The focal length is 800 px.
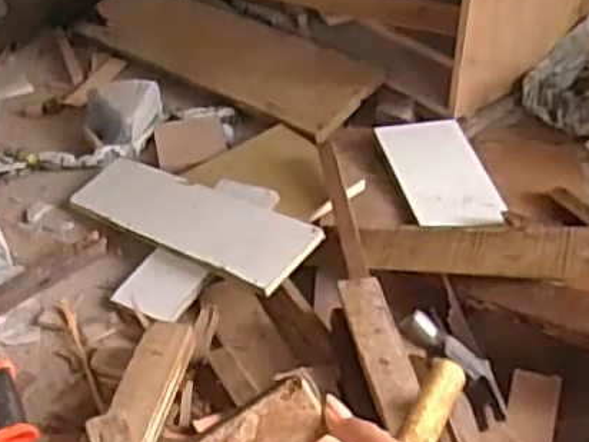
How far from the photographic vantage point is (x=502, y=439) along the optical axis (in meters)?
0.866

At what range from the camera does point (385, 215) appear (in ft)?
3.826

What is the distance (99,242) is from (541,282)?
0.583 metres

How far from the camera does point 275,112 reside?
1.351 m

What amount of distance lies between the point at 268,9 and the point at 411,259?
754mm

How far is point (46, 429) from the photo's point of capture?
2.952ft

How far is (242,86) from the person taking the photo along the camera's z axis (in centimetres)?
142.7

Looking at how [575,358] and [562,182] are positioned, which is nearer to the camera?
[575,358]

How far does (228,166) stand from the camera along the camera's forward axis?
125.2 centimetres

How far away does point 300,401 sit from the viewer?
474 mm

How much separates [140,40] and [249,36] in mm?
224

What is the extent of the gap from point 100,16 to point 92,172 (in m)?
0.527

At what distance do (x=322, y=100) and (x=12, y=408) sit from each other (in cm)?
72.4

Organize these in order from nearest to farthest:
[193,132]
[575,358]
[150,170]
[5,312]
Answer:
[575,358]
[5,312]
[150,170]
[193,132]

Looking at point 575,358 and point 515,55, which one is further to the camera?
point 515,55

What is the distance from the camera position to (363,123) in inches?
53.81

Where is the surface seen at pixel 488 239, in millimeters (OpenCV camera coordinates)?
(238, 23, 1020)

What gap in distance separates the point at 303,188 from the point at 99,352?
38.0cm

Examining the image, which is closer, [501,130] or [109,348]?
[109,348]

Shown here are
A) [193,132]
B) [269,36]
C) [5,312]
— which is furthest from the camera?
[269,36]

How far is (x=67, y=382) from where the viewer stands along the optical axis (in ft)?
3.165

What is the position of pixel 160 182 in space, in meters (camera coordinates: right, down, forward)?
(-0.203, -0.059, 1.213)

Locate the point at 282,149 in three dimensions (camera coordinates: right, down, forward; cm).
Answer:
(-2.0, -10.9, 123.7)
